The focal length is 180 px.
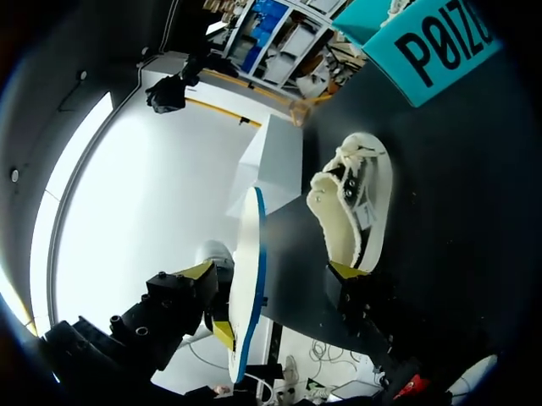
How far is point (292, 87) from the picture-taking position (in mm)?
2251

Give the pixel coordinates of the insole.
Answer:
(247, 270)

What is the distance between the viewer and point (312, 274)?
366mm

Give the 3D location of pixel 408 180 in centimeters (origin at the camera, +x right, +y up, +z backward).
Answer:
(21.6, 3.1, -21.9)

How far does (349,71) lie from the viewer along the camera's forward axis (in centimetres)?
124.0

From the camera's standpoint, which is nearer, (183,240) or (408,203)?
(408,203)

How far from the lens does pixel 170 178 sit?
1.525 metres

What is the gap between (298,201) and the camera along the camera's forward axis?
1.719 feet

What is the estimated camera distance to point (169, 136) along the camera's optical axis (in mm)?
1613

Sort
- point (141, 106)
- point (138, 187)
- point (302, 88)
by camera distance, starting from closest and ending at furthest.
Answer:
point (138, 187)
point (141, 106)
point (302, 88)

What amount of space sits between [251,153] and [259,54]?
1733mm

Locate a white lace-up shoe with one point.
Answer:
(359, 204)

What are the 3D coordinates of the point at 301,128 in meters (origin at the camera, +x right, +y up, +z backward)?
(0.118, 0.270, -0.634)

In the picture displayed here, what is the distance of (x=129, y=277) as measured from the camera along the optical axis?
1105mm

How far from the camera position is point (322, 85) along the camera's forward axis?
1934 millimetres

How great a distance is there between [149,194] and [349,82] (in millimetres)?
1714

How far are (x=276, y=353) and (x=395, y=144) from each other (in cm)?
199.6

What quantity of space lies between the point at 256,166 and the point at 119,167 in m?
1.510

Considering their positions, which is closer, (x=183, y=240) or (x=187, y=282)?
(x=187, y=282)
